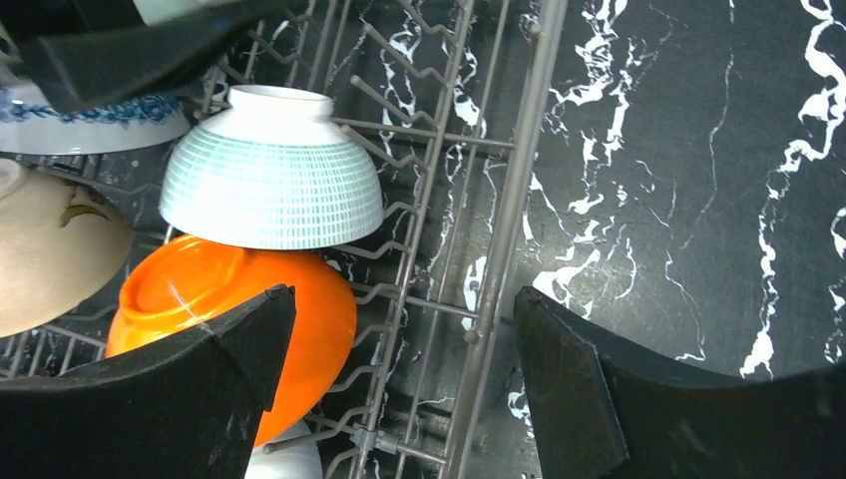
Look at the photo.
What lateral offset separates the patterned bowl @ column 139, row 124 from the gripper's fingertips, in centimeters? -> left 17.1
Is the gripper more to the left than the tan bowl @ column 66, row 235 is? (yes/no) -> no
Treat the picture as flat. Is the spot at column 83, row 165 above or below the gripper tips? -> above
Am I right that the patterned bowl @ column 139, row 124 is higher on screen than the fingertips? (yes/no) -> yes
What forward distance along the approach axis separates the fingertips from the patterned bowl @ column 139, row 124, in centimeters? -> 15.2
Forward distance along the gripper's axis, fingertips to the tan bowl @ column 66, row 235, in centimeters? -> 8.3
